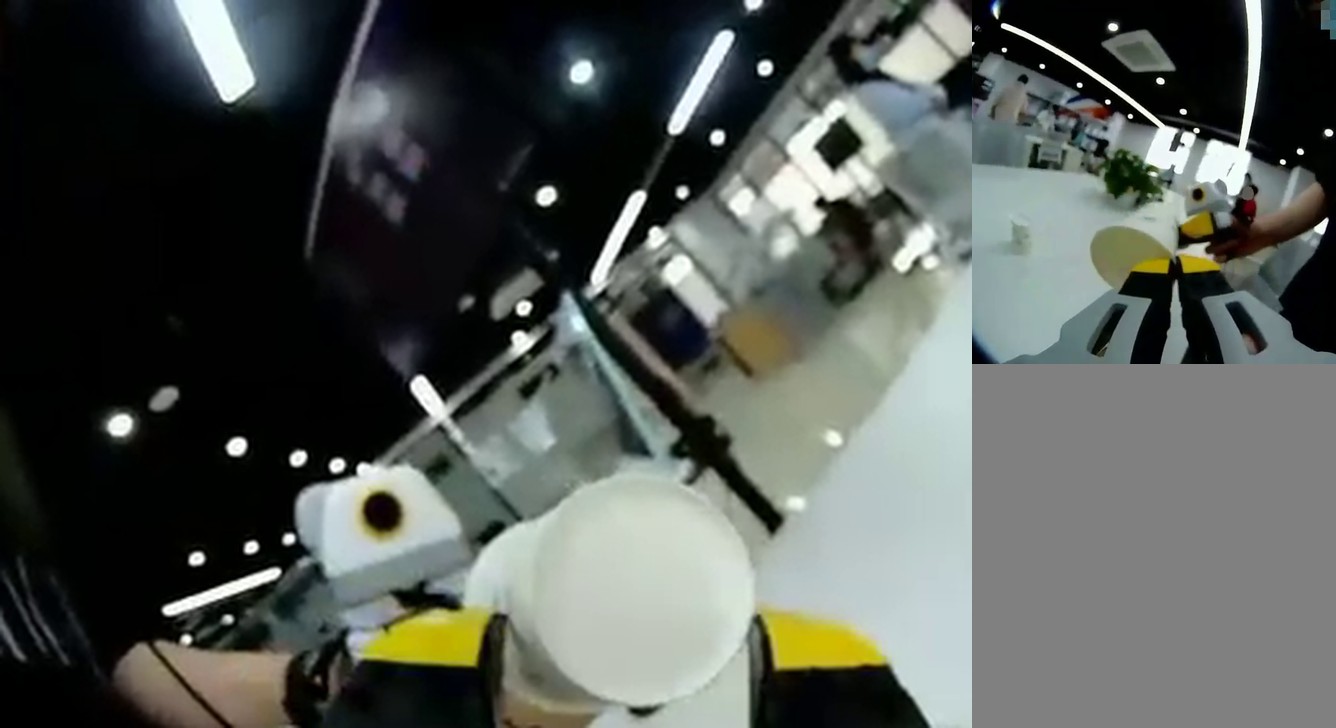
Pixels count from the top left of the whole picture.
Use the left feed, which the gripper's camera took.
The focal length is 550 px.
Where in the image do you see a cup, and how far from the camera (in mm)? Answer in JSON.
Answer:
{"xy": [632, 594], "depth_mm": 94}

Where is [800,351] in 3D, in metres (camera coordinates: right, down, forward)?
(2.924, -0.123, 4.558)

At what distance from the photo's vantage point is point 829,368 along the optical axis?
3692 mm

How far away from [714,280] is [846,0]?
11.368ft

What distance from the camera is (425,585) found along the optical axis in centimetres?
27.0

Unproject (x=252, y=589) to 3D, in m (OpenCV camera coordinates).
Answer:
(-2.850, 2.515, 5.606)

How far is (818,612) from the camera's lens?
38.2cm

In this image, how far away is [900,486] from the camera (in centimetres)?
42.5

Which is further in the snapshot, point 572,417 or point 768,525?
point 572,417

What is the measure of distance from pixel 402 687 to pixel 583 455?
19.600 feet

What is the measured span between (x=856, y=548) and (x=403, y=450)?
246.63 inches

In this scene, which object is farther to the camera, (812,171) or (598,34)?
(812,171)

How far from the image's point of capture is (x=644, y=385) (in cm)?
75.9

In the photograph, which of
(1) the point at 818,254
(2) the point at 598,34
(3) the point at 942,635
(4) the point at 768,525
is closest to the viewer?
(3) the point at 942,635

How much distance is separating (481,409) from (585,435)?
120.6cm

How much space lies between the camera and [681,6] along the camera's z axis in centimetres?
329.7

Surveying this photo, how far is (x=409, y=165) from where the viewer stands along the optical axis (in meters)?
0.700

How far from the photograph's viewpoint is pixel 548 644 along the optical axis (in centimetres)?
9.0
